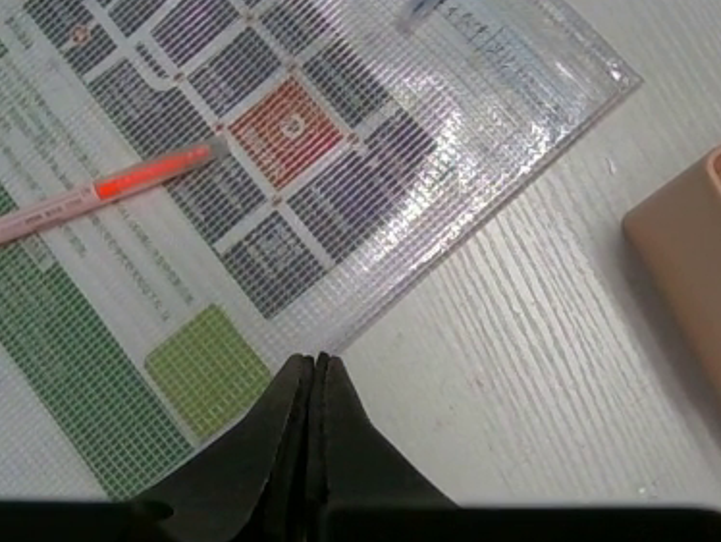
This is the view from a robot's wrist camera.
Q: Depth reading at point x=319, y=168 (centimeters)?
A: 29.3 centimetres.
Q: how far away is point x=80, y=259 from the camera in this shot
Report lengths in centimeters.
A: 29.6 centimetres.
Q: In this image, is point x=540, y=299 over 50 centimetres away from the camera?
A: No.
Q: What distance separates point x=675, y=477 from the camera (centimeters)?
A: 27.1 centimetres.
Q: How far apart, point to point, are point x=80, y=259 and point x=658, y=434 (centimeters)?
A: 22.9 centimetres.
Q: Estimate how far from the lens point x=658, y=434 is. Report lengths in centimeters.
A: 27.3 centimetres.
